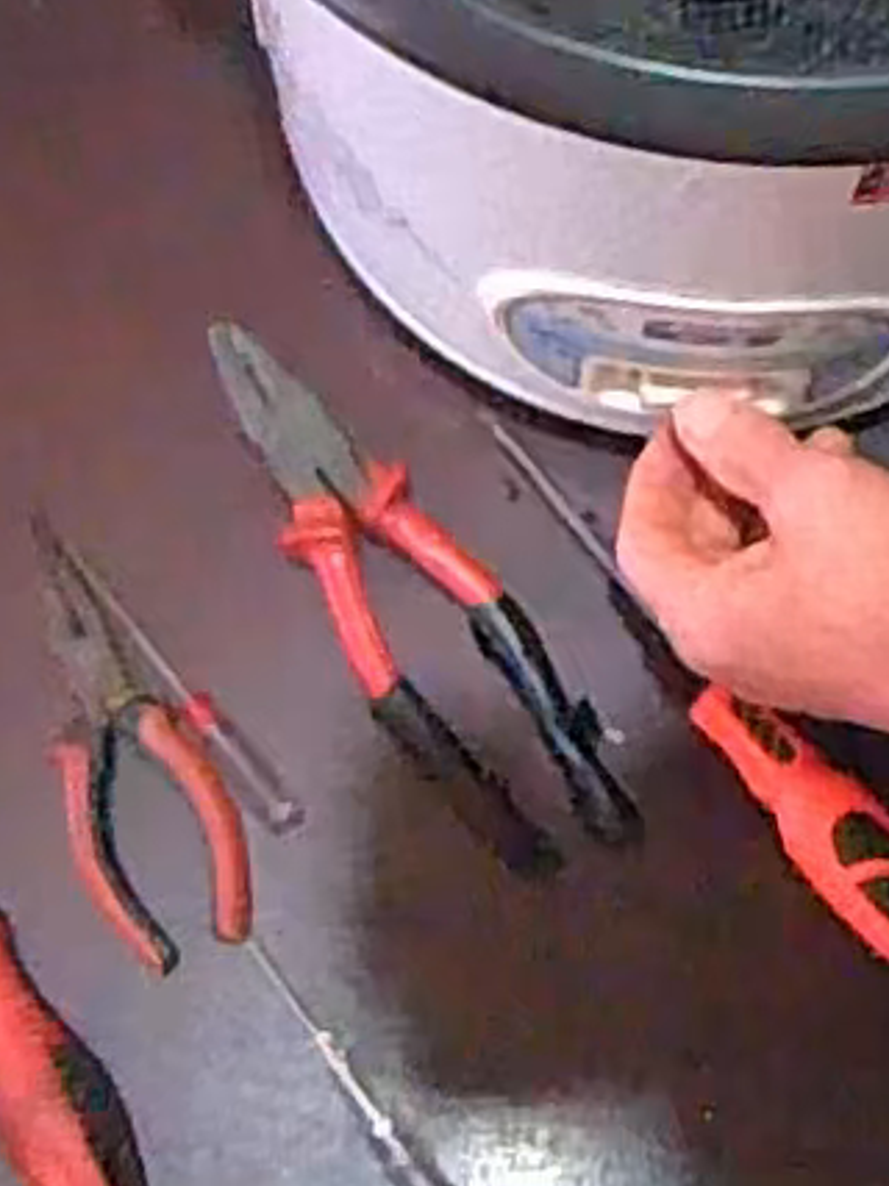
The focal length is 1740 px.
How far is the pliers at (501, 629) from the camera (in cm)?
57.7
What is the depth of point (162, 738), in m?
0.56
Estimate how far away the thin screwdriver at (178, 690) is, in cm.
57.5
